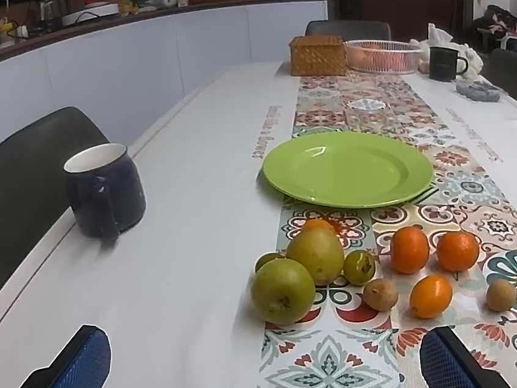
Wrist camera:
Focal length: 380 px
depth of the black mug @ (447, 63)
91.9 cm
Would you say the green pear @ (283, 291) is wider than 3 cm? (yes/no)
yes
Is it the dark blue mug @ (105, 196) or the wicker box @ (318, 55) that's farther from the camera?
the wicker box
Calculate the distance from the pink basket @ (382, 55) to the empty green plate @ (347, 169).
69.7 cm
